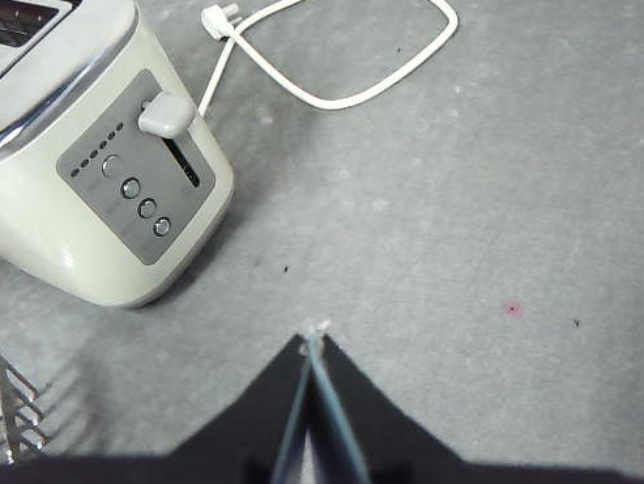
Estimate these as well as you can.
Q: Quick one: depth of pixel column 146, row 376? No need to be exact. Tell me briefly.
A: 41 centimeters.
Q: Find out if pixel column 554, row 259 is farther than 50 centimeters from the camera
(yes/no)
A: no
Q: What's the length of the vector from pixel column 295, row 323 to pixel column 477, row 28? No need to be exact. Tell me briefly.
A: Around 31 centimeters, point to point.
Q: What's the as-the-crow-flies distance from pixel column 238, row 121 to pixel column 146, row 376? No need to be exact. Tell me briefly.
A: 24 centimeters or so.
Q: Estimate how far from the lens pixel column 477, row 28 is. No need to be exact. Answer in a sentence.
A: That's 52 centimeters.
